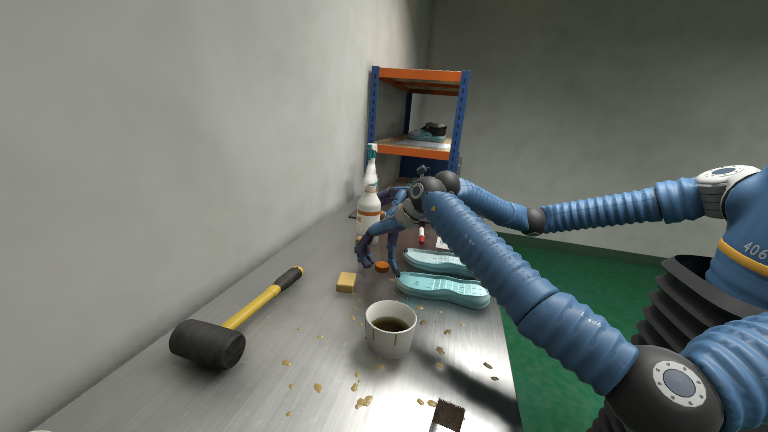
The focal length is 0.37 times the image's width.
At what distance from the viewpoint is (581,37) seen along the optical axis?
2.747 meters

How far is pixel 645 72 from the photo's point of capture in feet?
8.888

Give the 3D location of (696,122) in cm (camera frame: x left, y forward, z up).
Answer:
(-280.5, 272.6, 83.9)

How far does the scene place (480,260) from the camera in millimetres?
528

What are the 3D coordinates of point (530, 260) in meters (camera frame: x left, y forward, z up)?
(-1.482, 3.073, -0.450)

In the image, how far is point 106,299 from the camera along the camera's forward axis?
0.447m

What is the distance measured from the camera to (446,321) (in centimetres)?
63.3

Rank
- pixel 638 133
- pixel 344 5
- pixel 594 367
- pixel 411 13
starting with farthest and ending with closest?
pixel 638 133, pixel 411 13, pixel 344 5, pixel 594 367

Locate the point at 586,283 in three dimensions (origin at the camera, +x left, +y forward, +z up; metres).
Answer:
(-1.806, 2.709, -0.602)

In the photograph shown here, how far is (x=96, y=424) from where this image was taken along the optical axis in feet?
1.261

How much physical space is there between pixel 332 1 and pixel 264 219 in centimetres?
73.9

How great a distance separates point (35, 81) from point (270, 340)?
464 millimetres

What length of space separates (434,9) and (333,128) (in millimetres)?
2575

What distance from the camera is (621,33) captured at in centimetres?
267.0

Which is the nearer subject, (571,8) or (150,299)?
(150,299)

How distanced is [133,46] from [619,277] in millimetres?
3647

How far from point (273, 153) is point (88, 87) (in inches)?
16.41

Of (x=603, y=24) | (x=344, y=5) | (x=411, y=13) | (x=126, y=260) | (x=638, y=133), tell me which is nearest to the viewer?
(x=126, y=260)

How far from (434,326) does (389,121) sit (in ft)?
5.256

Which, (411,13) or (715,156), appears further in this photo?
(715,156)

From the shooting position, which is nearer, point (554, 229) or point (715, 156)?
point (554, 229)

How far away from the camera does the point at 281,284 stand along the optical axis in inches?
26.33

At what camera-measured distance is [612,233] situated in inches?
124.63
